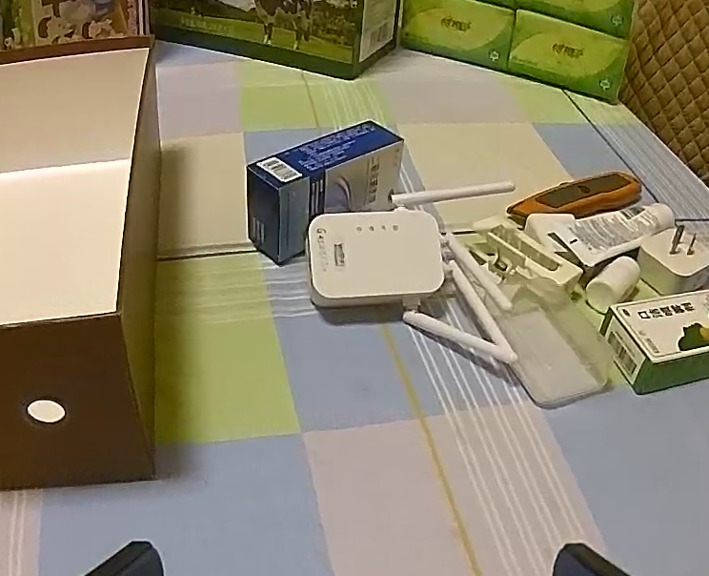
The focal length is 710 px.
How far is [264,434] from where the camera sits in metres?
0.390

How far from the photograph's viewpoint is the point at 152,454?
1.165 ft

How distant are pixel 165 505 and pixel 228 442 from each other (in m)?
0.053

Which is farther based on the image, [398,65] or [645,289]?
[398,65]

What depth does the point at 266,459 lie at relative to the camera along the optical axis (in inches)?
14.85

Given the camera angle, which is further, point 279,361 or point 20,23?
point 20,23

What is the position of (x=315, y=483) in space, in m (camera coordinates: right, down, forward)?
(-0.021, 0.103, 0.366)

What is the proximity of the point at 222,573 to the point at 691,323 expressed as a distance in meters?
0.341

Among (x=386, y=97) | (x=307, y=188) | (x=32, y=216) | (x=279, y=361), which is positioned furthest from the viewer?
(x=386, y=97)

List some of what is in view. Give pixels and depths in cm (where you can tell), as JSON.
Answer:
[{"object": "white plug adapter", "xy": [675, 261], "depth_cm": 51.0}, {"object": "checked tablecloth", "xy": [341, 462], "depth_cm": 37.9}, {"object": "quilted chair", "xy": [703, 51], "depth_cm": 95.4}, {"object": "clear plastic case", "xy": [560, 347]}, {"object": "blue carton", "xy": [327, 185], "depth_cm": 49.9}, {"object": "green-and-white carton", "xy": [689, 338], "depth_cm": 43.6}]

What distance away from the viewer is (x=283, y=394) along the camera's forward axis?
0.414m

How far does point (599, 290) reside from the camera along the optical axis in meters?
0.488

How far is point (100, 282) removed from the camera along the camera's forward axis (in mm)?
478

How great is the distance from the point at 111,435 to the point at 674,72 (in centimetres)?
96.5

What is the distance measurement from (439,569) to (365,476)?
67 millimetres

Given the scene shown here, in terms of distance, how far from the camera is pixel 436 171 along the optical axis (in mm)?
623

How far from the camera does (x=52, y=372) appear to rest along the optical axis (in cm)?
29.5

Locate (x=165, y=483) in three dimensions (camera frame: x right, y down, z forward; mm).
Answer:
(-101, 102, 359)
